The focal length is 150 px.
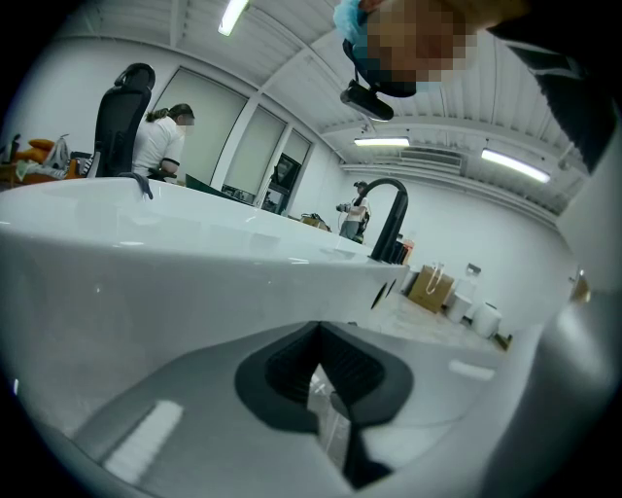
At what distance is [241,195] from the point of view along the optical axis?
2738mm

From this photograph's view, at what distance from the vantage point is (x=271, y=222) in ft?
2.708

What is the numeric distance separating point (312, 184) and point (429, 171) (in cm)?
266.4

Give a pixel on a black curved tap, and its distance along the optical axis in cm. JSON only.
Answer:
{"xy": [392, 215], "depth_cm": 33.7}

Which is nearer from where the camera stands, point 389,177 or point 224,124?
point 224,124

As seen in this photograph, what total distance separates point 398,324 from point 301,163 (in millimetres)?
3708

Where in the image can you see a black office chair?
(122, 112)

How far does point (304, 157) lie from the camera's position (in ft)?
10.754

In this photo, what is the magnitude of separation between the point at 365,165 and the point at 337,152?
839 millimetres

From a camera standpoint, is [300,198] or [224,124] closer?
[224,124]

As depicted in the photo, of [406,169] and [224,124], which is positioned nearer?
[224,124]

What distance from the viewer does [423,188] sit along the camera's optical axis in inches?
108.06

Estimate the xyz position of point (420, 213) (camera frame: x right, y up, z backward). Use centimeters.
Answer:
(236.7, 78.8, -278.2)

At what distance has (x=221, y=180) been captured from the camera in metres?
2.305

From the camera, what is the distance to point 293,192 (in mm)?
3407

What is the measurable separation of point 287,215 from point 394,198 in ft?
8.639

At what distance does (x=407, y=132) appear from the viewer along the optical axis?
1.965 m

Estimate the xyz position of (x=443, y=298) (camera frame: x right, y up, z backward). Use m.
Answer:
(2.027, -0.769, -1.772)

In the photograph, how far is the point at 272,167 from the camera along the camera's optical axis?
9.189ft
